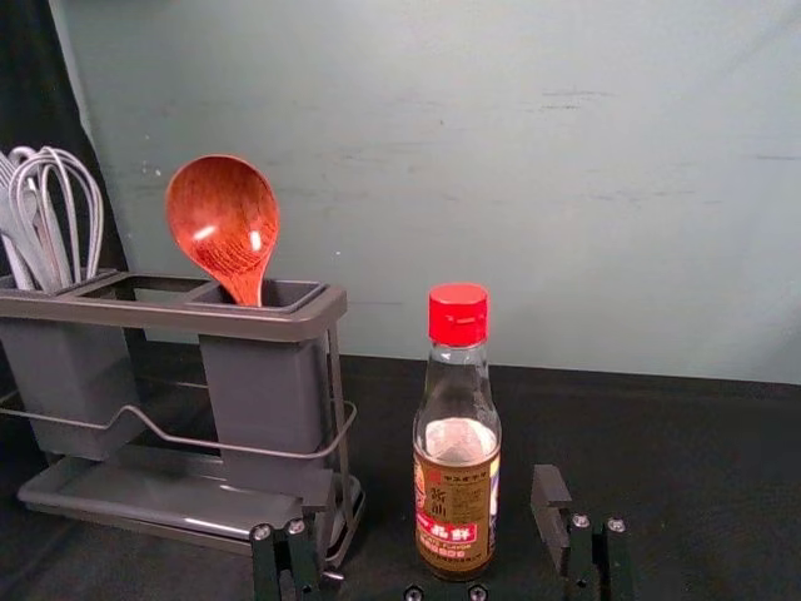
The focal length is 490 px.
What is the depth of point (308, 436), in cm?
27.4
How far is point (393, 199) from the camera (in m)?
0.799
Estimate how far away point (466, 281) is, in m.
0.824
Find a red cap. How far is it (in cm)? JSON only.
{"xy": [457, 306], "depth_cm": 22.6}
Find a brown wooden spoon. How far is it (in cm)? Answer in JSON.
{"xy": [223, 219], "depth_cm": 28.4}
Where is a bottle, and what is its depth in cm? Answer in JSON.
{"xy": [457, 422], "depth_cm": 24.6}
